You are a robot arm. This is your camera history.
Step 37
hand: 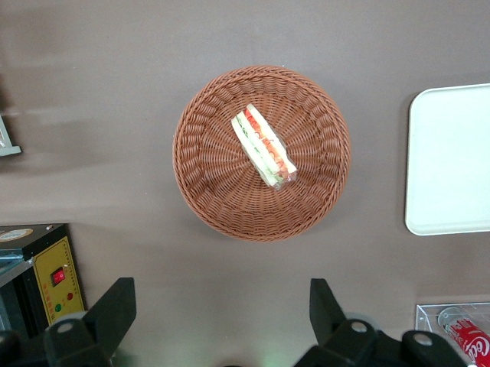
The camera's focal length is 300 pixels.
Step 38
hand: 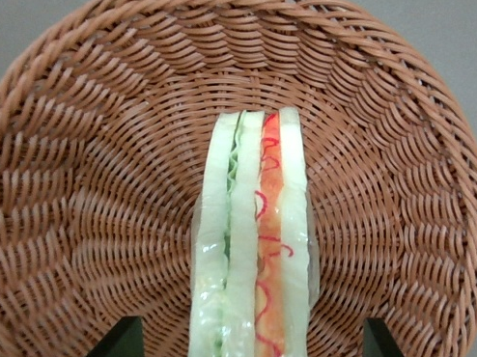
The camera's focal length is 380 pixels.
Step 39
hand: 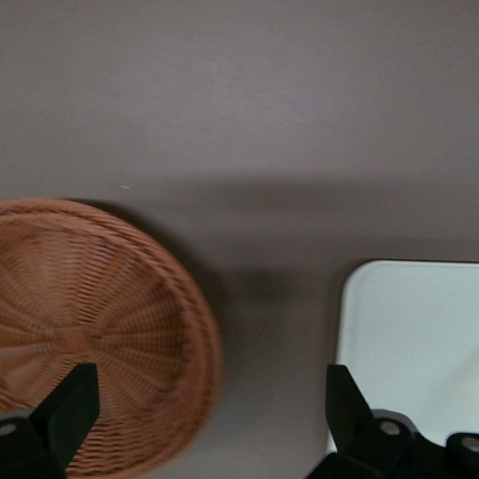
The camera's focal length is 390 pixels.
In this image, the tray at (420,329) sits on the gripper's right.
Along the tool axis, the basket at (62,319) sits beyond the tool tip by 22 centimetres.
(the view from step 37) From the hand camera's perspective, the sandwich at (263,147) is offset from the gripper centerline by 6 centimetres up.
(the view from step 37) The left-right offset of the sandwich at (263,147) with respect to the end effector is 4 centimetres right.
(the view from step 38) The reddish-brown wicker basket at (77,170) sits 16 centimetres from the gripper's fingertips.
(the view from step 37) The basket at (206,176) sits 39 centimetres from the gripper's fingertips.
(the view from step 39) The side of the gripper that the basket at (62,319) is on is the left.
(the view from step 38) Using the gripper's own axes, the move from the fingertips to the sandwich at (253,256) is 0 centimetres left, 3 centimetres up and 1 centimetre back.
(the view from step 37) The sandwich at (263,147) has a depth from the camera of 44 centimetres.
